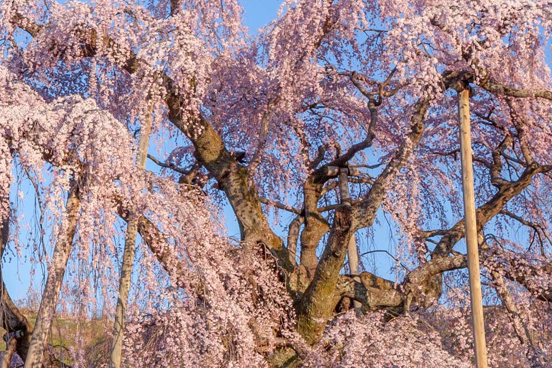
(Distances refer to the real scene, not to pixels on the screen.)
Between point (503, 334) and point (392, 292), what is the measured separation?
129 centimetres

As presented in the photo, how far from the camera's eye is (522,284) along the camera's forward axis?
10321mm

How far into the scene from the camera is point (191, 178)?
11028mm

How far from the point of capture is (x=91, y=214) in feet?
24.1

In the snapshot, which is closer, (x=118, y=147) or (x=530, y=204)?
(x=118, y=147)

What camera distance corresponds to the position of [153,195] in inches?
324

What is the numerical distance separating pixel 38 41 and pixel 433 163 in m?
5.32

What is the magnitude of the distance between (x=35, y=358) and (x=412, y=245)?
4433 millimetres

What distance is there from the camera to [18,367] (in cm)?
1038

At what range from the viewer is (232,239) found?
9615mm

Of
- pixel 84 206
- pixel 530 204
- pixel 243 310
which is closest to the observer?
pixel 84 206

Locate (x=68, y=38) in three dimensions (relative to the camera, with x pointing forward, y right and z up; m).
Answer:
(9.74, -2.30, 1.61)

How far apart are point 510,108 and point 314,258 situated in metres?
2.92

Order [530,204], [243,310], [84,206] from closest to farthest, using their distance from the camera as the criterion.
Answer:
1. [84,206]
2. [243,310]
3. [530,204]

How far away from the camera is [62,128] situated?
305 inches

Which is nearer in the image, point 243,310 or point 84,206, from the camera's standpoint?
point 84,206

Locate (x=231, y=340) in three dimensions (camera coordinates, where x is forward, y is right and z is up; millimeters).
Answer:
(8477, -435, -1523)

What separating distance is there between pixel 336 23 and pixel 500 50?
1.93 m

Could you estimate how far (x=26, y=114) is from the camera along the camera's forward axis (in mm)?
7711

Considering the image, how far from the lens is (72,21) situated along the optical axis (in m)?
9.54

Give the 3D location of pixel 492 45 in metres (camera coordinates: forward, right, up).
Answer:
(9.30, 2.18, 1.39)

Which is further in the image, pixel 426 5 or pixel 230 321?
pixel 426 5

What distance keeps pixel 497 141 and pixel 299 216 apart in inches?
109
